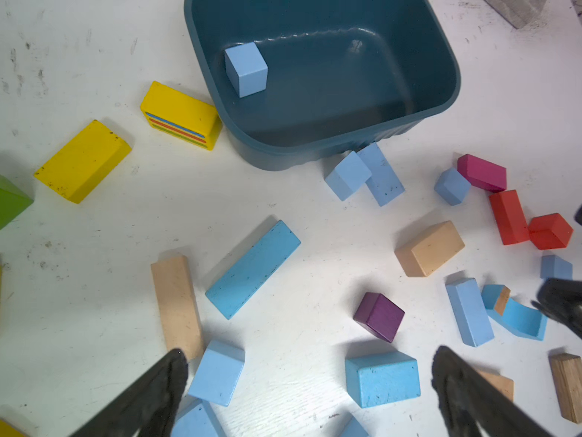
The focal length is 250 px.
> Which way is the blue brick at pixel (382,378) from the hand, and how far along each of the hand's axes?
1: left by 2.4 inches, then down by 4.7 inches, then forward by 2.7 inches
2: right by 2.4 inches, then up by 4.7 inches, then forward by 2.7 inches
3: right by 2.4 inches, then down by 4.7 inches, then forward by 2.7 inches
4: left by 2.4 inches, then up by 4.7 inches, then forward by 2.7 inches
3: right by 2.4 inches, then down by 4.7 inches, then forward by 2.7 inches
